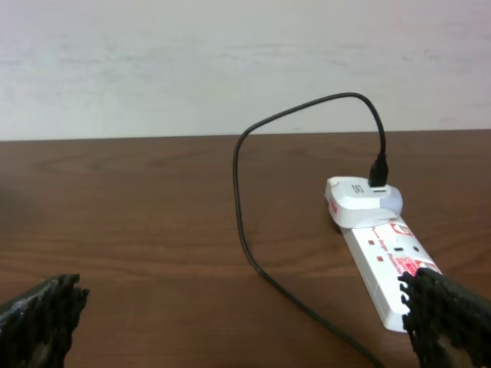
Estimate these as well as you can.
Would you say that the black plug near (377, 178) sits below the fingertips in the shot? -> No.
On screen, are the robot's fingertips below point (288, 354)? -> No.
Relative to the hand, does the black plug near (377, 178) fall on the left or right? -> For the black plug near (377, 178), it's right.
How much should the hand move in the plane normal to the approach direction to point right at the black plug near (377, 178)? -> It's 14.5 centimetres right and 6.6 centimetres down.
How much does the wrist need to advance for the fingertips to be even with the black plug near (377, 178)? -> Around 24.0 centimetres forward.
